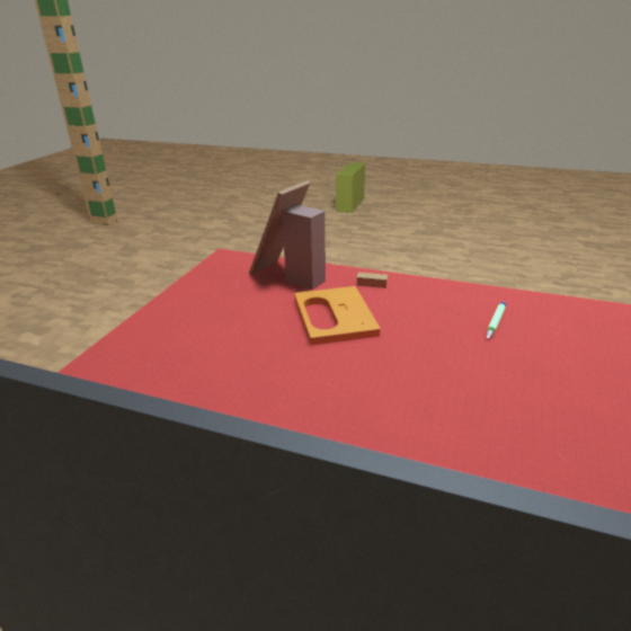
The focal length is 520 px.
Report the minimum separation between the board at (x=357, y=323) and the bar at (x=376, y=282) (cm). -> 3 centimetres
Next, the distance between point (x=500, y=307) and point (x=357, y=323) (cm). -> 27 centimetres
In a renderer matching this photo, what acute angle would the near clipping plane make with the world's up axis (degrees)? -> 31°
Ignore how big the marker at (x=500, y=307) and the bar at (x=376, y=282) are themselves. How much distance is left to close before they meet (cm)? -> 22 centimetres
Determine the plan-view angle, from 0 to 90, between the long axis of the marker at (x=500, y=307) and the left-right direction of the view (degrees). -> 62°
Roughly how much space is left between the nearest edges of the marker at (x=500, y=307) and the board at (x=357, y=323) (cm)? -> 18 centimetres
